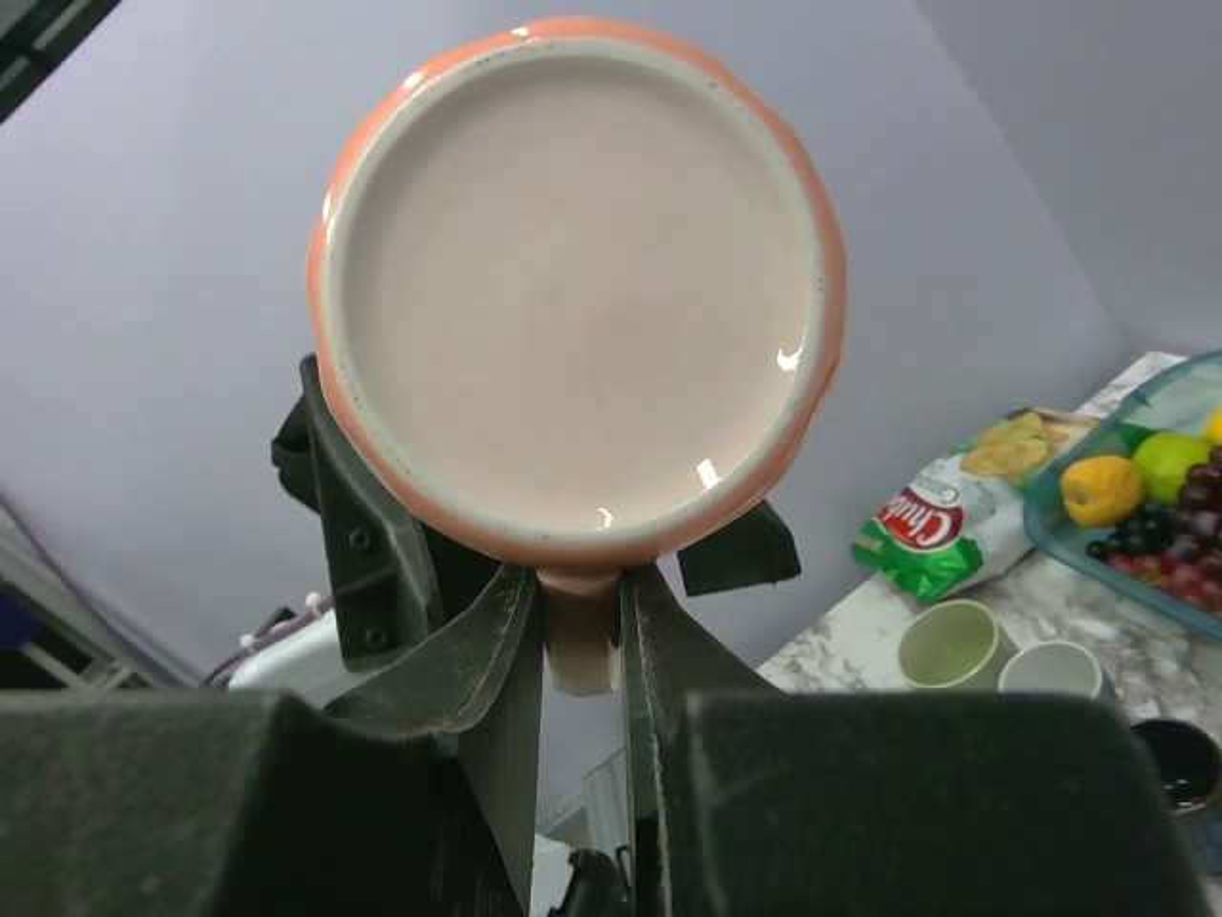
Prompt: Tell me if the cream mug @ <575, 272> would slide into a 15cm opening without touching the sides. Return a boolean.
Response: True

